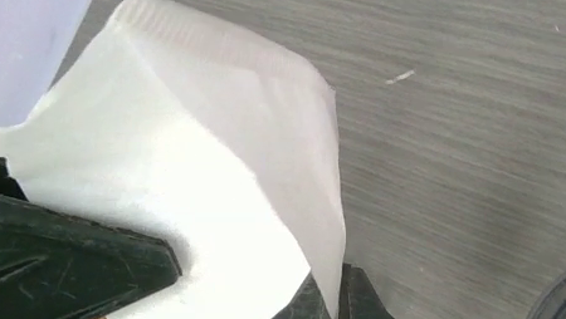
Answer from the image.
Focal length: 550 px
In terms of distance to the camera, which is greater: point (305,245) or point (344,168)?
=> Point (344,168) is further.
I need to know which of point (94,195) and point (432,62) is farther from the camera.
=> That's point (432,62).
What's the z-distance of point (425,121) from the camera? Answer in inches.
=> Looks like 15.3 inches.
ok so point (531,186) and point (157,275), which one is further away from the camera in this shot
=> I think point (531,186).
